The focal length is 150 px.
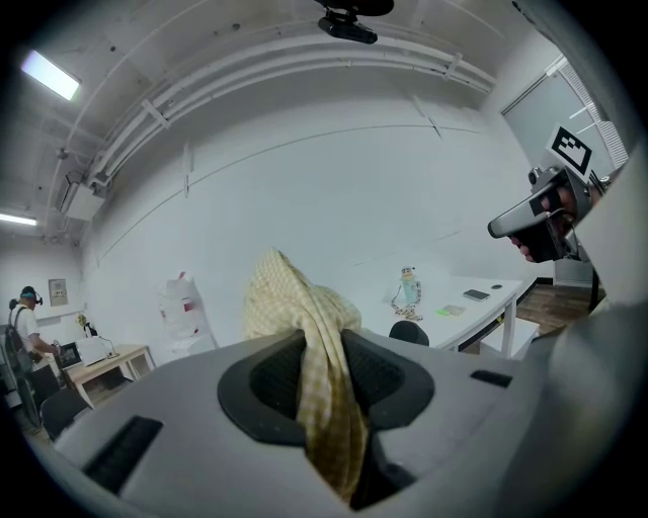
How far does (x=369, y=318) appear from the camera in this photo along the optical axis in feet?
2.774

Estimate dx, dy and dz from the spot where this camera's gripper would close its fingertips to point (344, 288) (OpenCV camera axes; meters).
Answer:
(0.140, 0.159, 0.925)

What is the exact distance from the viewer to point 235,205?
105.3 cm

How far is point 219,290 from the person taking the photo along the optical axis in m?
1.029

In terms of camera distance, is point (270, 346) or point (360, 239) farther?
point (360, 239)

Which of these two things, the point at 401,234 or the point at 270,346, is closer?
the point at 270,346

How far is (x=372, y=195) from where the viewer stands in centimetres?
105.5

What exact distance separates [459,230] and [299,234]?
133.1 centimetres

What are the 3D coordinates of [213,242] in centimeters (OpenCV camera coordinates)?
(-85.6, -12.3, 104.3)

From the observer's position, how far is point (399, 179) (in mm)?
1060

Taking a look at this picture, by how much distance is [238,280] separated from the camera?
1034 millimetres

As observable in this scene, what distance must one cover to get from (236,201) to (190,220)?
47.2 centimetres

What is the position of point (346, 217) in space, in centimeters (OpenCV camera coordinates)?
(16.5, -28.9, 104.9)

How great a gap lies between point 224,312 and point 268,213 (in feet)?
2.695

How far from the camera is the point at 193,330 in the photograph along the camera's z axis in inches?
35.20

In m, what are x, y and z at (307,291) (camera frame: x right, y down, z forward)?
(-0.011, 0.024, 0.107)

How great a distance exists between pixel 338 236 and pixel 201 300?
1.190m

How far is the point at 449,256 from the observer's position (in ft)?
3.427

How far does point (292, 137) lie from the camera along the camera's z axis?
3.530ft

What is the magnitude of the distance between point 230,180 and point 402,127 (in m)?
1.608

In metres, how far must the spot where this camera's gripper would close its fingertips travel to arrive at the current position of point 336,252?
0.940

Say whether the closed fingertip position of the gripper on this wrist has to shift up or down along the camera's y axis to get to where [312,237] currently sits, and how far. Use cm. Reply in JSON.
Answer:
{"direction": "up", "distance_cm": 19.7}

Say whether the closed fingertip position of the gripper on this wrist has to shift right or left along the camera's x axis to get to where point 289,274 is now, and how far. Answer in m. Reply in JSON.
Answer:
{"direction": "left", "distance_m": 0.034}

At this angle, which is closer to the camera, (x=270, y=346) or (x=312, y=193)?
(x=270, y=346)

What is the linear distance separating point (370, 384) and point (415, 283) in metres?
0.945
